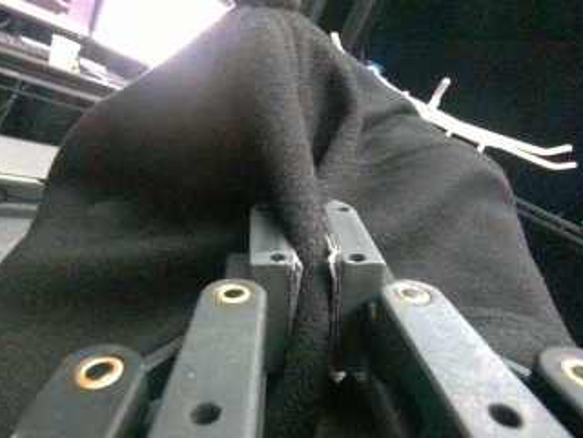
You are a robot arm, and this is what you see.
Tell me the distance from the viewpoint to pixel (70, 320). Answer in cm. Tell me briefly. Answer: 9.6 cm from the camera.
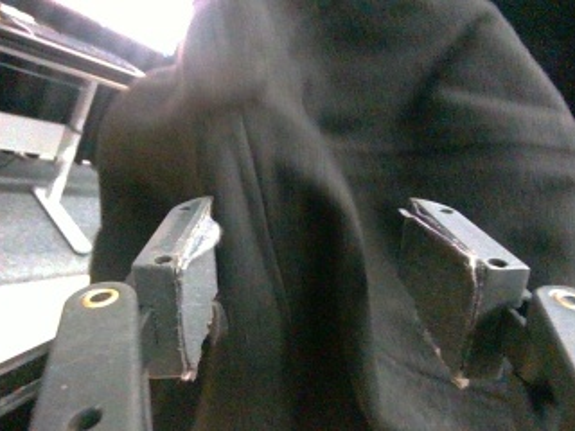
Tell me the distance from the viewpoint to pixel (496, 307). Answer in cm. Tell me briefly. Answer: 7.9 cm from the camera.
